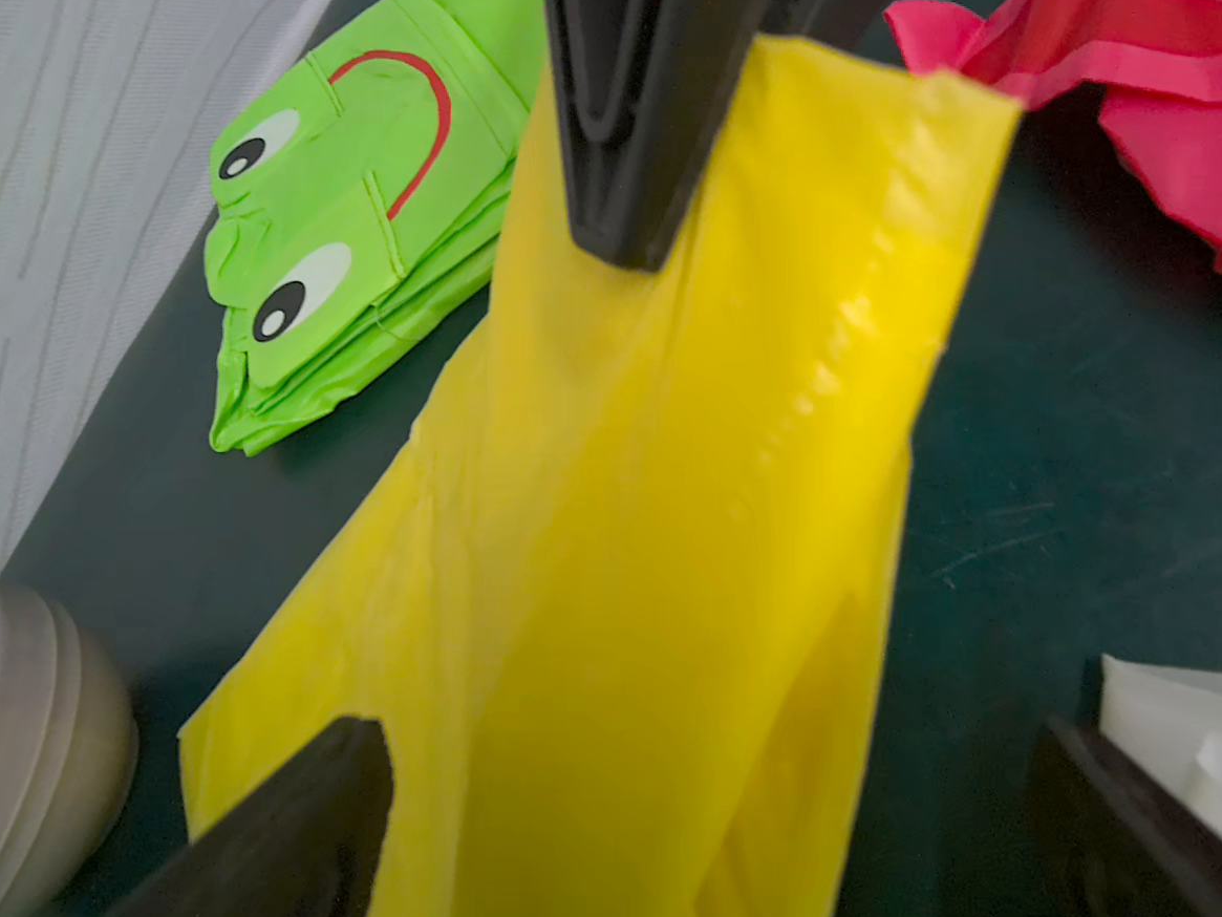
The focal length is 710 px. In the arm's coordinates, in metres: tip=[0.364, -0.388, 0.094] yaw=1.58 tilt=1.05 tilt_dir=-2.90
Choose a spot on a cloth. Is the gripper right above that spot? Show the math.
Cloth: pixel (360, 167)
Going straight down, the gripper lands at: (848, 788)
Gap right in the image ≈ -0.194 m
Gap up in the image ≈ 0.233 m
Image right, in the arm's axes = (cos(yaw), sin(yaw)) = (cos(1.58), sin(1.58)) = (-0.009, 1.000)
Image up, in the arm's axes = (-sin(yaw), cos(yaw)) = (-1.000, -0.009)
Move = gap right · image right + gap up · image up = -0.194 · (-0.009, 1.000) + 0.233 · (-1.000, -0.009) = (-0.231, -0.196) m
Goal = tip + move = (0.364, -0.388) + (-0.231, -0.196) = (0.133, -0.584) m
Length of the move = √((-0.231)² + (-0.196)²) = 0.303 m
Lined up (within 0.02 m)? 0.303 ≥ 0.02, so no
